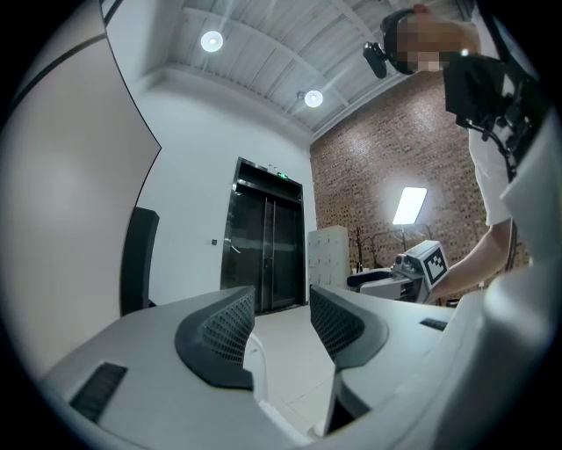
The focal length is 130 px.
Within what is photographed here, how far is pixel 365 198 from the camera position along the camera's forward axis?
2.673 meters

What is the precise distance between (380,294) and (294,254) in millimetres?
3157

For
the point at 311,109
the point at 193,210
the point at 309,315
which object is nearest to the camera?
the point at 193,210

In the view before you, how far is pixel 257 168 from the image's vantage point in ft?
9.583

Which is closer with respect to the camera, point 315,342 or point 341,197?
point 315,342

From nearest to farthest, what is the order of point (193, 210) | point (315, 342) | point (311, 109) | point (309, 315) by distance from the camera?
1. point (315, 342)
2. point (193, 210)
3. point (309, 315)
4. point (311, 109)

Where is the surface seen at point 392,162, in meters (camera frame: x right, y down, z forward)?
(2.370, -1.295, 2.234)

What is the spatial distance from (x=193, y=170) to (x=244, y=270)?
211.7 centimetres

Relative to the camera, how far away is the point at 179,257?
5.576ft

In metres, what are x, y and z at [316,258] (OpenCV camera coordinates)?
(0.800, 0.860, 2.980)

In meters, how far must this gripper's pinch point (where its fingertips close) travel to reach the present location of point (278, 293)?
3.021

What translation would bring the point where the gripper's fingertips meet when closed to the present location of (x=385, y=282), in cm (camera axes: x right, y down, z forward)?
(16.9, 5.0, 7.1)

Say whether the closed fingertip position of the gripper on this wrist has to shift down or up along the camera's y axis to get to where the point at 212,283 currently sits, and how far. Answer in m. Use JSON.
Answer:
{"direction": "down", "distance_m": 0.947}

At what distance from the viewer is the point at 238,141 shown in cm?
282.7

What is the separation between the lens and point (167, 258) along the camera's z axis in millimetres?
1582

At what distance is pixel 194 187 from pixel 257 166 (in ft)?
4.877

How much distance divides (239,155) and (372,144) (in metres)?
3.259

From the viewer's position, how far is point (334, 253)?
2.662 metres

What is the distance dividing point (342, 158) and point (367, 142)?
82.0 cm

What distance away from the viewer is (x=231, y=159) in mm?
2620

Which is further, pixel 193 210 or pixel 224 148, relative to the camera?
pixel 224 148

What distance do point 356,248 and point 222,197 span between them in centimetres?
294.7

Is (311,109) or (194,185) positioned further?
(311,109)

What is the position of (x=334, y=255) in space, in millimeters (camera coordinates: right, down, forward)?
(1093, 702, 2645)

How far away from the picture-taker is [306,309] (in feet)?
8.445

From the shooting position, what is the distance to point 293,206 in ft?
11.602

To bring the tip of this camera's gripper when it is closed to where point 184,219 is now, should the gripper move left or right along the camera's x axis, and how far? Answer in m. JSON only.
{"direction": "left", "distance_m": 1.585}
